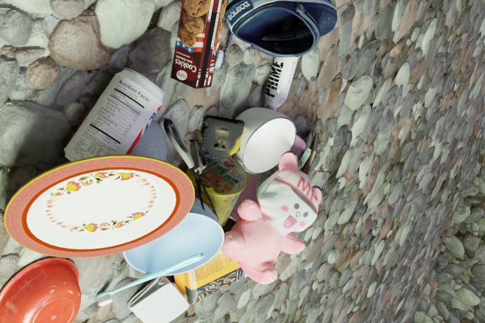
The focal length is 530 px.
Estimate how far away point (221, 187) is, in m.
0.814
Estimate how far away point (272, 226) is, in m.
0.866
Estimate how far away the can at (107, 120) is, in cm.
65.7
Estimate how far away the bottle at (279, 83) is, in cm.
93.0
